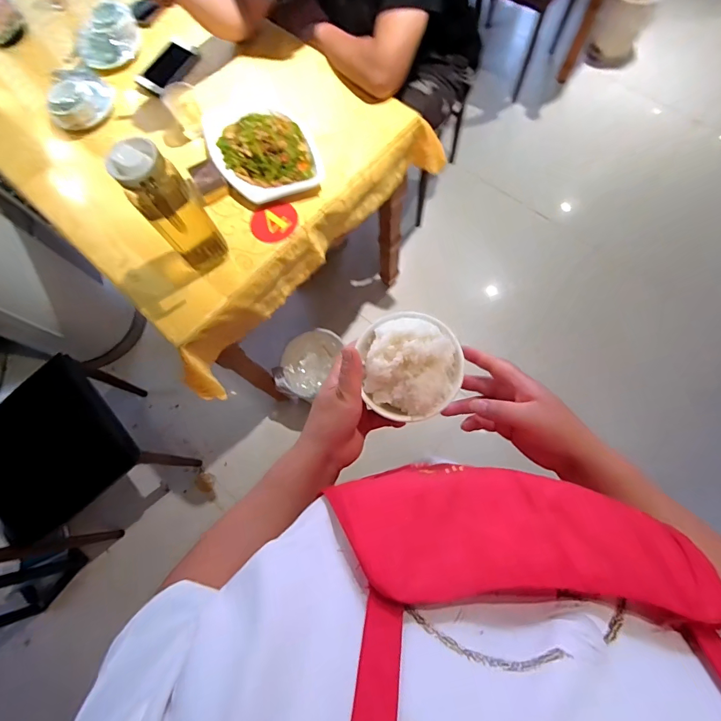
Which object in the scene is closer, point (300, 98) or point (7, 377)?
point (300, 98)

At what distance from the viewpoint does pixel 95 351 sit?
135.7cm

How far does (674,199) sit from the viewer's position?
171.7 centimetres

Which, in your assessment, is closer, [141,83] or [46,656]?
[141,83]

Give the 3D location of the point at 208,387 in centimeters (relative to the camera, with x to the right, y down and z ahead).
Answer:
(-30.9, 5.5, 80.6)

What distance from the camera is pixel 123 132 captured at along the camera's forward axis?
0.871m

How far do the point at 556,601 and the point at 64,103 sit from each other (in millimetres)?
1143

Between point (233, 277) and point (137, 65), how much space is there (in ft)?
2.061

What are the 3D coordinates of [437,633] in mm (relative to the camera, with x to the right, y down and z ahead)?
(36, 128, 186)

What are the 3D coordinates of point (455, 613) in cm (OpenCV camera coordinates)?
(4.6, 12.4, 19.4)

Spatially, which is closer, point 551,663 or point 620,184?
point 551,663

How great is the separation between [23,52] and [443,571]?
145.5cm

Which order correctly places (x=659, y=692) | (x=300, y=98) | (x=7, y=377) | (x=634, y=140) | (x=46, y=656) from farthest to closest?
(x=634, y=140)
(x=7, y=377)
(x=46, y=656)
(x=300, y=98)
(x=659, y=692)

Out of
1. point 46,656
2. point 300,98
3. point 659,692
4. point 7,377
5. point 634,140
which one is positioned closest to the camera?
point 659,692

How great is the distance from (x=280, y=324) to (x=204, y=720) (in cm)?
131.7

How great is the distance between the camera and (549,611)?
193mm

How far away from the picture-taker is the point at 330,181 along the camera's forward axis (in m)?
0.799

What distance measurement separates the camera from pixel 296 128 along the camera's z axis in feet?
2.606

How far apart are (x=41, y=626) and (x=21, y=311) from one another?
98.2cm

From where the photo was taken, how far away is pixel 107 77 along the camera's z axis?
0.923 meters

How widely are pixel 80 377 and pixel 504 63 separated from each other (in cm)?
214.5

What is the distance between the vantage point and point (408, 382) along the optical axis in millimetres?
376

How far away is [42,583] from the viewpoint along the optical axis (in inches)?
48.39
